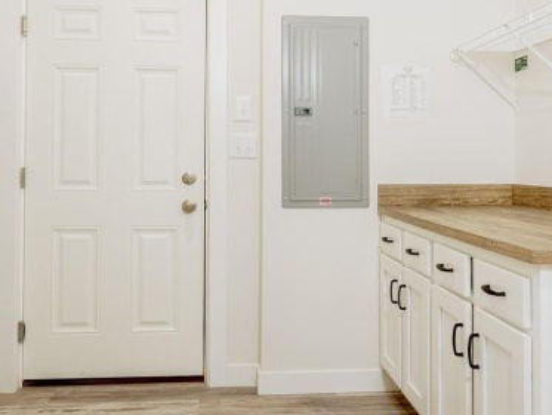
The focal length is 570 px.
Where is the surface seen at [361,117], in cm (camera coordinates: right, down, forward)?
(42, -45, 275)

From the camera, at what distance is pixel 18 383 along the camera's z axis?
285 centimetres

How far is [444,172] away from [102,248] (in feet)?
5.75

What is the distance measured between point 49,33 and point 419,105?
188 cm

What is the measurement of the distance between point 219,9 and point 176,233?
115 cm

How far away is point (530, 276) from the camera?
4.70 ft

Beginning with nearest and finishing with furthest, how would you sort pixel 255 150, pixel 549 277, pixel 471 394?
pixel 549 277
pixel 471 394
pixel 255 150

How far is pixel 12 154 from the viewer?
2.73 metres

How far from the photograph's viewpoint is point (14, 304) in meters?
2.81

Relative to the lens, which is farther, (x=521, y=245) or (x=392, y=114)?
(x=392, y=114)

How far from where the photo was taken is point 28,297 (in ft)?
9.35

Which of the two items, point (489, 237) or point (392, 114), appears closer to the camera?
point (489, 237)

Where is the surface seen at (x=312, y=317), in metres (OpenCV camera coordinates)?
(0.18, 0.52, 2.81)

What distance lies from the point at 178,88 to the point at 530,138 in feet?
5.74

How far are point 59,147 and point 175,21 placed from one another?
2.81ft

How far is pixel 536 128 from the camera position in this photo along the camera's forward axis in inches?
104

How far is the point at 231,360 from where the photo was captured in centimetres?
291

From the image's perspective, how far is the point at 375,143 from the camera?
9.08ft

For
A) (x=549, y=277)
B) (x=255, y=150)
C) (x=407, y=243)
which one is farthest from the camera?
(x=255, y=150)

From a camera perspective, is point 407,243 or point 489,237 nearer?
point 489,237

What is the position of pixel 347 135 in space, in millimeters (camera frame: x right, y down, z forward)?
(348, -359, 2744)

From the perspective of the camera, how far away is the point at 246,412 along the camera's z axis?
2.60 m

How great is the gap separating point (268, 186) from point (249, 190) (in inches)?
5.7
